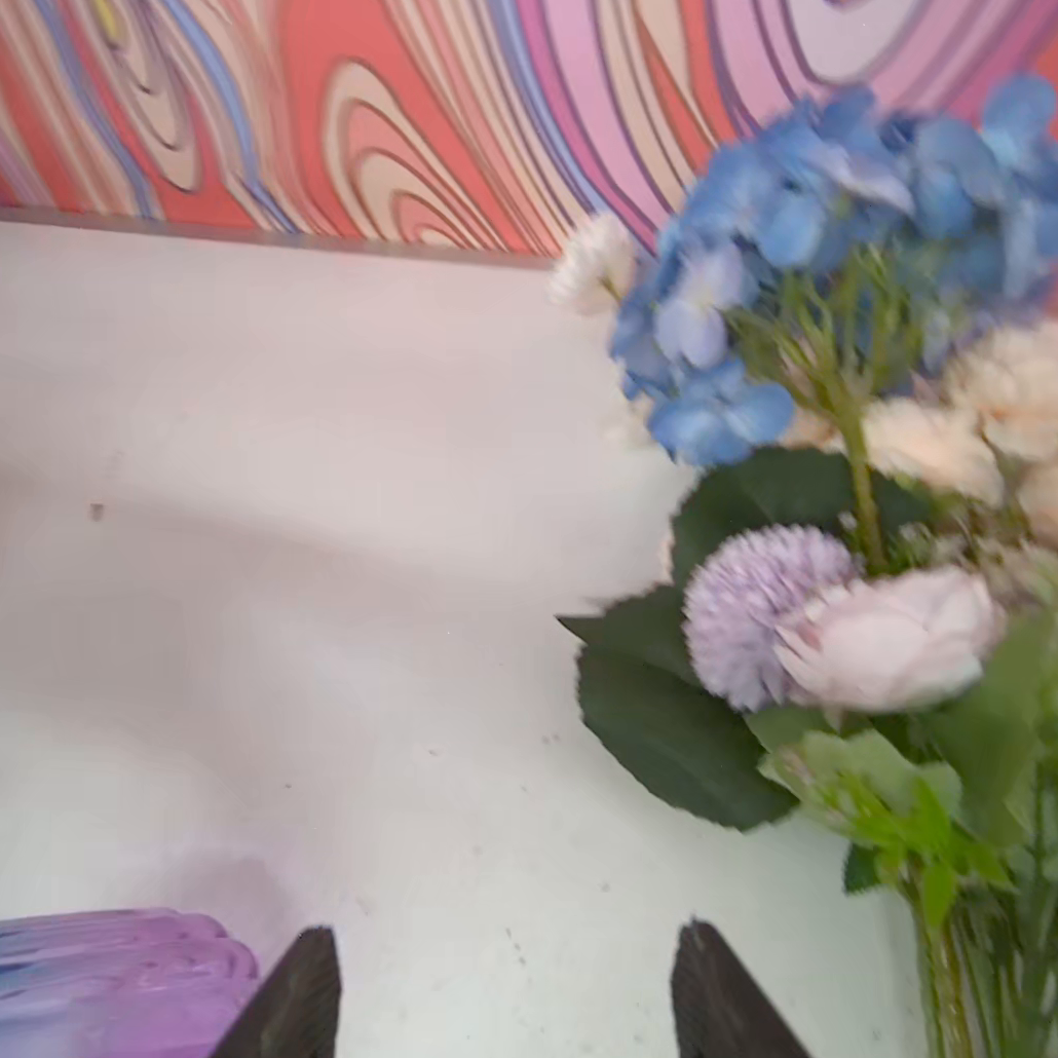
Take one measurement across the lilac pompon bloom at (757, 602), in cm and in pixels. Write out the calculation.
Physical size ~ 6.2 cm
Edges: (709, 691), (800, 526)
Size in the image = sqrt((800 - 709)**2 + (691 - 526)**2) = 188 px
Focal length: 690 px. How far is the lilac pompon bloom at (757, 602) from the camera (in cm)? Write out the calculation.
Distance = focal length * physical size / size in the image = 690 * 6.2 / 188 = 22.8 cm
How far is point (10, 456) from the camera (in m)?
0.465
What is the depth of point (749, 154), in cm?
25.0
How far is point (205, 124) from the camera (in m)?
0.520
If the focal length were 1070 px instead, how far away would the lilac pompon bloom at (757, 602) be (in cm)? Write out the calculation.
Distance = focal length * physical size / size in the image = 1070 * 6.2 / 188 = 35.3 cm
